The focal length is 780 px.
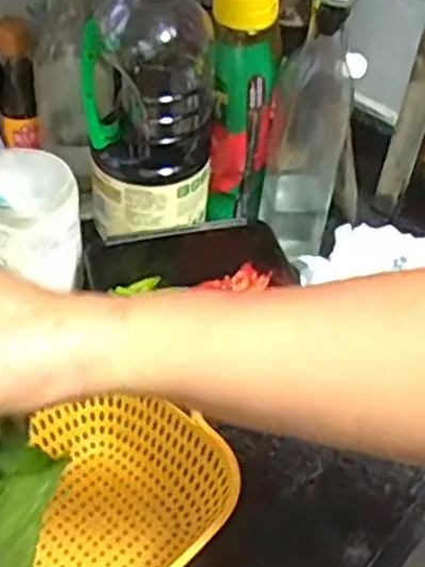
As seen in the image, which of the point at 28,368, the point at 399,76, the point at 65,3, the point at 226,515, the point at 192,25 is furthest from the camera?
the point at 399,76

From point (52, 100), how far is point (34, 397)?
478 mm

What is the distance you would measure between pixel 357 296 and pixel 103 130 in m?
0.392

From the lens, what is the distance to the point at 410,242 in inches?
29.09

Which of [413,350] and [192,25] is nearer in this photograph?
[413,350]

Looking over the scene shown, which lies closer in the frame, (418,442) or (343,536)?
(418,442)

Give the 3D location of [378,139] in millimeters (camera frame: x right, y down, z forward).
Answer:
(180, -156, 853)

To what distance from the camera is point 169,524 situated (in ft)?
1.832

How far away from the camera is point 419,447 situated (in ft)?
1.052

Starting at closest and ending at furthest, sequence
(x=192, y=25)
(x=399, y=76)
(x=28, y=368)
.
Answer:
(x=28, y=368) → (x=192, y=25) → (x=399, y=76)

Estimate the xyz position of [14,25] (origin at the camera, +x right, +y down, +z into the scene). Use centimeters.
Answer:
(-17.3, -22.4, 68.6)

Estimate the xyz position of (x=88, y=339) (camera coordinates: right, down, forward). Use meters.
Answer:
(-0.049, 0.022, 0.307)

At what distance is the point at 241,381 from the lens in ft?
1.029

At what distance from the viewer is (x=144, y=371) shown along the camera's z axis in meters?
0.309

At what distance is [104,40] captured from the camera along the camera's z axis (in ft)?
1.957

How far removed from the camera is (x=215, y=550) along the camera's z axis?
1.790 feet

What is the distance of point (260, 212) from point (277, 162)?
0.053 meters

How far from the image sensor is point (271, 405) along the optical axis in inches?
12.44

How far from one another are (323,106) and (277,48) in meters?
0.063

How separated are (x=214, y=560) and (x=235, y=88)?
1.240ft

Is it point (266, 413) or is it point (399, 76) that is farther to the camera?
point (399, 76)

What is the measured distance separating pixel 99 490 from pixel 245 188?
314mm

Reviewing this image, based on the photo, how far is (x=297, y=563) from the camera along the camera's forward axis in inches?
21.63
